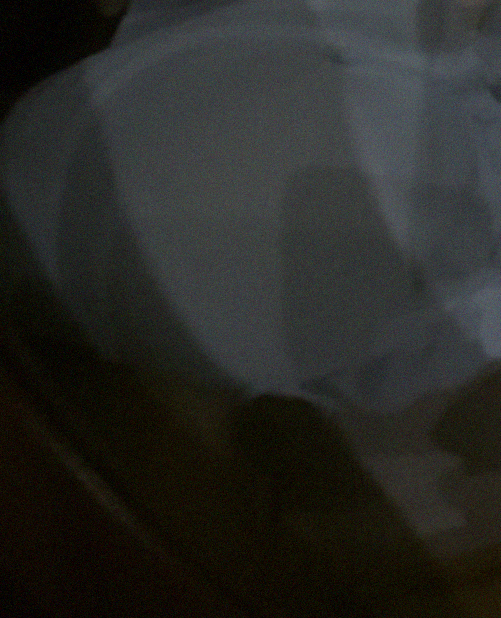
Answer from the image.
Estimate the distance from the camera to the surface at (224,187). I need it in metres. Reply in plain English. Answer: 0.123 m.
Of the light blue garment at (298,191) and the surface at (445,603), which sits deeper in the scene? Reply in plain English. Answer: My answer is the surface at (445,603).
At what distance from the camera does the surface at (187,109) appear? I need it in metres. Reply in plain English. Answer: Around 0.123 m.
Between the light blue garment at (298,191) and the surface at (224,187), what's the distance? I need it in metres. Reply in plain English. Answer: approx 0.019 m
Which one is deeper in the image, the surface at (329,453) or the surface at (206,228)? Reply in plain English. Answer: The surface at (329,453), I'd say.
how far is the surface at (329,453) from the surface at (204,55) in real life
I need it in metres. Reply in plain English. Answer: They're about 0.192 m apart.
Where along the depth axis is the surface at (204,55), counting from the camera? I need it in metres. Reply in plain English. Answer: I'd estimate 0.124 m.
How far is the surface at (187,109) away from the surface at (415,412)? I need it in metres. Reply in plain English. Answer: That's roughly 0.164 m.
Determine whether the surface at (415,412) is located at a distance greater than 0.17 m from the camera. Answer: yep
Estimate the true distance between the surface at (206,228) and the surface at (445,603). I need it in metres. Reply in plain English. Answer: About 0.249 m.
